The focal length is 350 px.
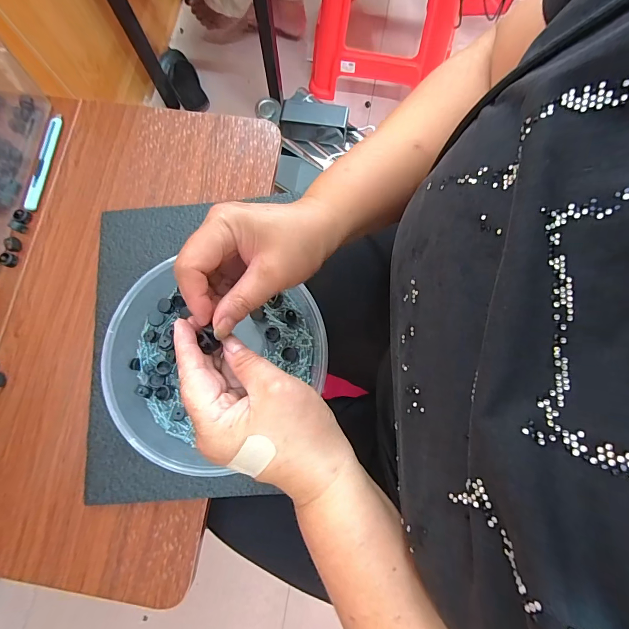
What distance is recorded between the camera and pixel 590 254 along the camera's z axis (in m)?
0.131

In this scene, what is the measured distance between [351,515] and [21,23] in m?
1.235

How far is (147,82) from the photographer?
1.186 meters

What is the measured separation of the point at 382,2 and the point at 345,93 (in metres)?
0.460

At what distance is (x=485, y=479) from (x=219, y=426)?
0.450 feet

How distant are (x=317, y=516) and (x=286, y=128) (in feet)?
2.327

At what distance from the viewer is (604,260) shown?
5.07 inches

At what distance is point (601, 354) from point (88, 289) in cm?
50.7

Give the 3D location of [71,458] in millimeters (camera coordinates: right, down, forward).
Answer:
(-278, 165, 397)

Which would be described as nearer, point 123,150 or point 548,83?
point 548,83

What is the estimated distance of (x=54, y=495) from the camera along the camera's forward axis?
1.298 feet

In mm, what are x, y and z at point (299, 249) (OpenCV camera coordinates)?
(-10, -43, 232)

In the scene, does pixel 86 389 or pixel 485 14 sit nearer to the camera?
pixel 86 389

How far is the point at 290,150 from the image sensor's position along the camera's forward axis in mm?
738

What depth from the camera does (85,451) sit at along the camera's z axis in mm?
389

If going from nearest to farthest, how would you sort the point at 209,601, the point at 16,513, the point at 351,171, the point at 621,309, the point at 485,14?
the point at 621,309
the point at 351,171
the point at 16,513
the point at 209,601
the point at 485,14

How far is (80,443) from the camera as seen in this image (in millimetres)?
395

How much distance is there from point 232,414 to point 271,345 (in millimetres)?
186

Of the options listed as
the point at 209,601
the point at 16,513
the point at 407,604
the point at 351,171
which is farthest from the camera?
the point at 209,601

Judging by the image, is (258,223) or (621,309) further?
(258,223)

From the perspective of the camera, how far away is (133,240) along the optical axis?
1.442 ft

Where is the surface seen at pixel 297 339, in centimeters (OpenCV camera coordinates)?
(-1.9, 2.8, 38.2)

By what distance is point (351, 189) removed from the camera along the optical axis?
254mm
